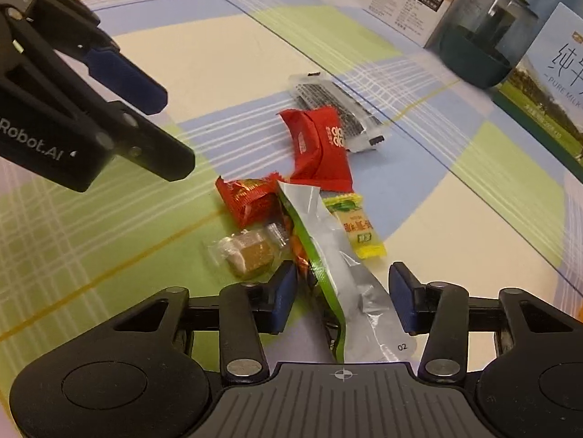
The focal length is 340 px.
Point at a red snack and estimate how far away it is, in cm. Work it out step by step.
Pixel: (320, 151)
Edge pixels: (311, 110), (320, 187)
Span in the image = √((320 − 311)² + (187 − 110)²) = 78 px
True span ≈ 5.0 cm
Depth = focal length × true span / span in the image = 340 × 5.0 / 78 = 21.8 cm
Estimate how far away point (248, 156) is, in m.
0.207
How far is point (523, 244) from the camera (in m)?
0.263
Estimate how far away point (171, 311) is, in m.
0.074
